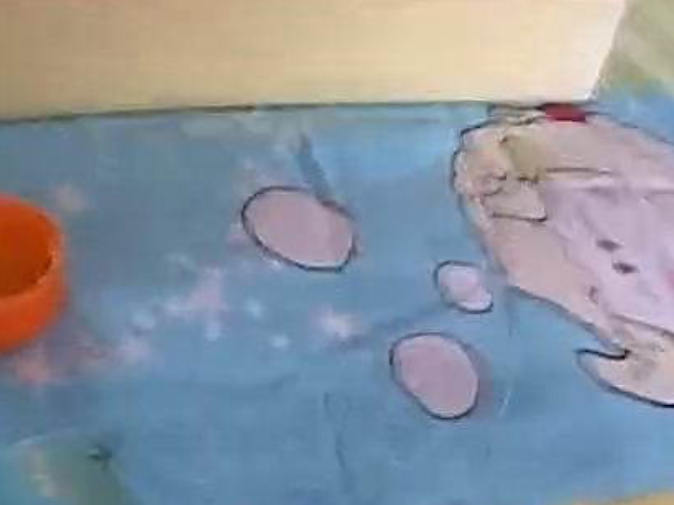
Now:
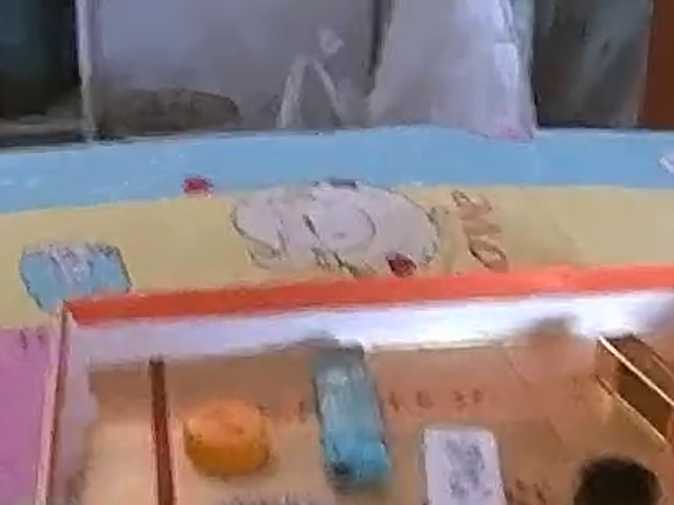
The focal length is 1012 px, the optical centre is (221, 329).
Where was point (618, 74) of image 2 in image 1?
out of view
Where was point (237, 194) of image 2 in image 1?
out of view
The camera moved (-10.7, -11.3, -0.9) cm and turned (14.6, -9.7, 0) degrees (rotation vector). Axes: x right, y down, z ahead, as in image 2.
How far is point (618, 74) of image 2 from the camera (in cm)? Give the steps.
Match in image 1: out of view, so can't triangulate
Depth by eye ≈ 161.4 cm
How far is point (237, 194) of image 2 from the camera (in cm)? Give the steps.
Match in image 1: out of view, so can't triangulate
Depth by eye ≈ 56.6 cm
